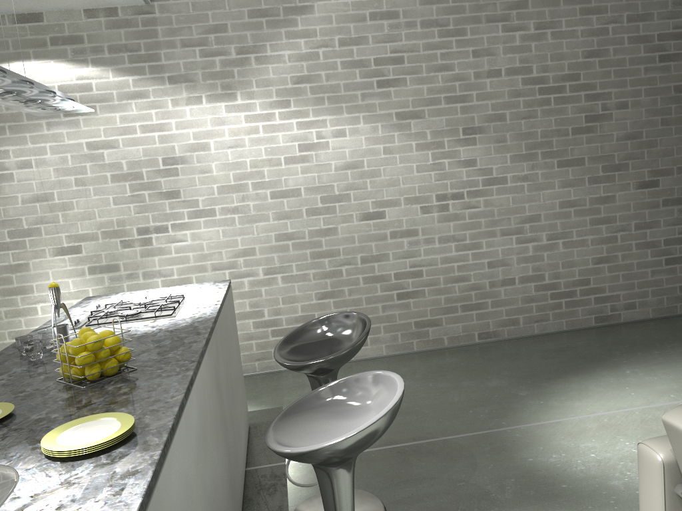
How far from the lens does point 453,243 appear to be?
16.3ft

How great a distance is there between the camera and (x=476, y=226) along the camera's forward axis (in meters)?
4.99

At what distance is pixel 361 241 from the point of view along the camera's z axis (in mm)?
4890

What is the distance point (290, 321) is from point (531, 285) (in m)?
2.10

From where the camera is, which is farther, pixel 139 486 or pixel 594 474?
pixel 594 474

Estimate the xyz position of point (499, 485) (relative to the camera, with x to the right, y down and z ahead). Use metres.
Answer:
(0.77, 1.12, 2.87)

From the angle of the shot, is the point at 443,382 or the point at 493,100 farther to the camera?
the point at 493,100

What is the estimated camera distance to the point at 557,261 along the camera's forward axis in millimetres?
5115

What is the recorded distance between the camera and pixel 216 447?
7.40 ft

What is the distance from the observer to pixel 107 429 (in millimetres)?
1494

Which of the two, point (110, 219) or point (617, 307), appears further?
point (617, 307)

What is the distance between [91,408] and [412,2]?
4081 mm

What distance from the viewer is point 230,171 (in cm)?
469

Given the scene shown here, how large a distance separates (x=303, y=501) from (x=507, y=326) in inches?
113

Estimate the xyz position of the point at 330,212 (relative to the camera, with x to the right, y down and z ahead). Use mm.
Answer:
(-84, -351, 4827)

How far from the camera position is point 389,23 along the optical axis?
4.70m

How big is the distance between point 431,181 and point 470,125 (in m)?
0.56

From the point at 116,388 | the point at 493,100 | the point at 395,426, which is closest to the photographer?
the point at 116,388

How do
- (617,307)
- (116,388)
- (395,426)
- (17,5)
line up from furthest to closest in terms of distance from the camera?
(617,307)
(17,5)
(395,426)
(116,388)

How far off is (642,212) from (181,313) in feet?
13.6

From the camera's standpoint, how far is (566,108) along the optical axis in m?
4.96

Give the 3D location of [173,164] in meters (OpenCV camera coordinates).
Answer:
(-1.31, -0.72, 4.63)

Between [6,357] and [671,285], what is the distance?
5.18 meters
